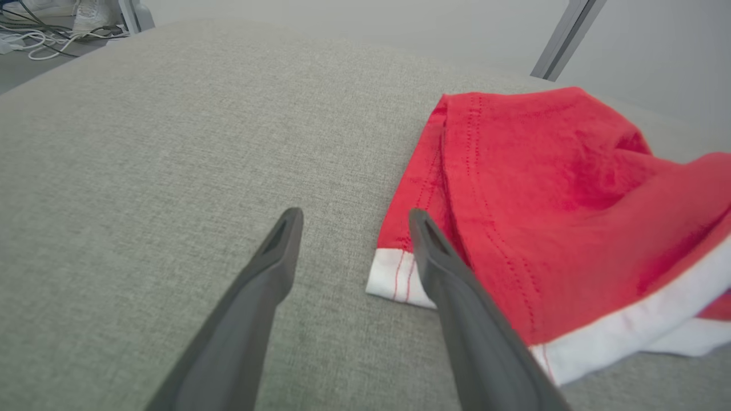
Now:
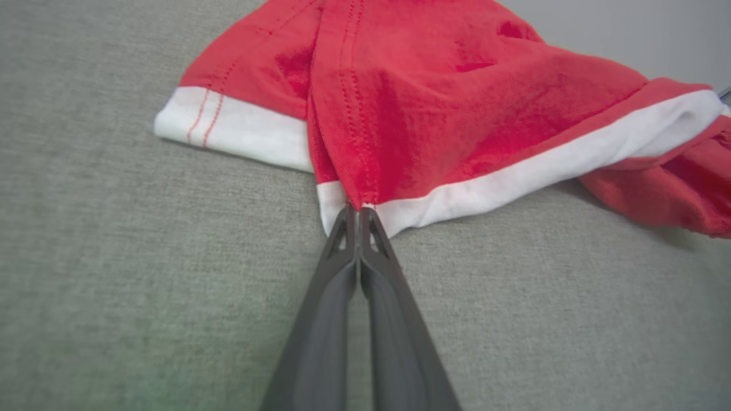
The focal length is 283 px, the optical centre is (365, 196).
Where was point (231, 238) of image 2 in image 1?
[443, 387]
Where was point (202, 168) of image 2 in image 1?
[414, 311]
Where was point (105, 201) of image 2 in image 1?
[348, 336]
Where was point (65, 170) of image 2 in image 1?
[319, 303]
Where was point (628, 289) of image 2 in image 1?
out of view
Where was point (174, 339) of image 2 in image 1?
out of view
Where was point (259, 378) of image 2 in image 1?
out of view
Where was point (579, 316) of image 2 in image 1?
out of view
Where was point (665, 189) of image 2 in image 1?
out of view
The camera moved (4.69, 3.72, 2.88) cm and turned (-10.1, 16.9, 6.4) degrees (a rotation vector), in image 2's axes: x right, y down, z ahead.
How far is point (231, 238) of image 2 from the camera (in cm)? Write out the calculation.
Match in image 1: (443, 387)
Lens distortion: small
Without the rotation = (443, 387) rotated by (10.1, -16.9, -6.4) degrees = (370, 311)
Shift in x = 370 - 231 = 139 px
Pixels from centre = 370 - 365 = 5 px
Depth = (focal length · move right - pixels from centre · move ahead) / shift = (283 · 4.69 - 5 · 2.88) / 139 = (1327.27 - 14.4) / 139 = 1312.87 / 139 = 9.4 cm
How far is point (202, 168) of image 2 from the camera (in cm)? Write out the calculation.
Match in image 1: (414, 311)
Lens distortion: small
Without the rotation = (414, 311) rotated by (10.1, -16.9, -6.4) degrees = (339, 254)
Shift in x = 339 - 202 = 137 px
Pixels from centre = 339 - 365 = -26 px
Depth = (focal length · move right - pixels from centre · move ahead) / shift = (283 · 4.69 - (-26) · 2.88) / 137 = (1327.27 - (-74.88)) / 137 = 1402.15 / 137 = 10.2 cm
